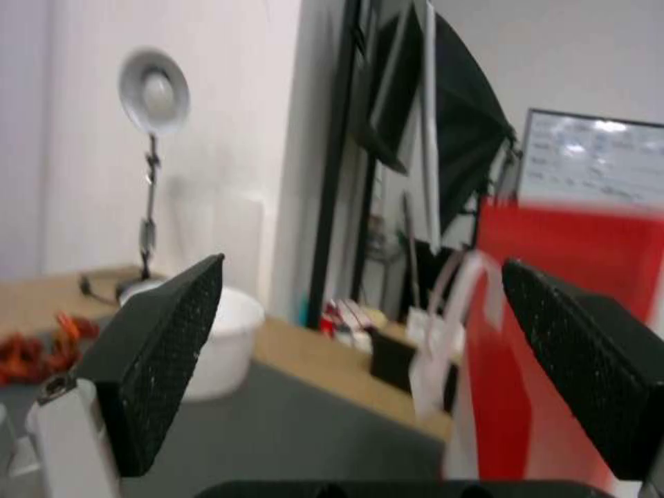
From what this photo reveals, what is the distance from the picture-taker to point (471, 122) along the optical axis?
1.233 m

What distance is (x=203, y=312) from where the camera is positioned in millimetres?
102

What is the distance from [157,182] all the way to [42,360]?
57.5 centimetres

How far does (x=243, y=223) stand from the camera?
2.812 feet

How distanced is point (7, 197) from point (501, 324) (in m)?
1.431

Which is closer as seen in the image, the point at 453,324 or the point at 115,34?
the point at 453,324

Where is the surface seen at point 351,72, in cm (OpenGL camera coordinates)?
(5.8, 37.9, -92.9)

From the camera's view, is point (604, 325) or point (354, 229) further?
point (354, 229)

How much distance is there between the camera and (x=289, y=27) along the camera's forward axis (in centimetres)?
83.0

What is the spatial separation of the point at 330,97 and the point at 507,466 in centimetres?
97.8

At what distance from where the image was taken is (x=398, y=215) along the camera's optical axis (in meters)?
2.806

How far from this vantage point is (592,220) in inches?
5.99

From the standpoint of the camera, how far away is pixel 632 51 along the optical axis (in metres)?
2.091

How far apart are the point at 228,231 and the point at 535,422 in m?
0.799

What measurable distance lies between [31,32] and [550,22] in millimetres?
2881

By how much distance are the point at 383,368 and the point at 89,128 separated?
1083 millimetres

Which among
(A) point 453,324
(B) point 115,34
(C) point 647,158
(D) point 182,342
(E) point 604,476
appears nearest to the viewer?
(D) point 182,342

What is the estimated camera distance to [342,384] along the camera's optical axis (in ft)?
2.162

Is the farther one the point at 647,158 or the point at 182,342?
the point at 647,158

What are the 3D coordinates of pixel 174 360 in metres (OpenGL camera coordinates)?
(-0.040, -0.021, -0.084)

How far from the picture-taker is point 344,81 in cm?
91.8

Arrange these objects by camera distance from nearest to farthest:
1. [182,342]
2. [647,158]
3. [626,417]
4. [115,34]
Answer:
1. [626,417]
2. [182,342]
3. [115,34]
4. [647,158]

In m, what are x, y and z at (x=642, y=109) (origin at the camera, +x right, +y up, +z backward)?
(1.973, 0.680, -2.067)
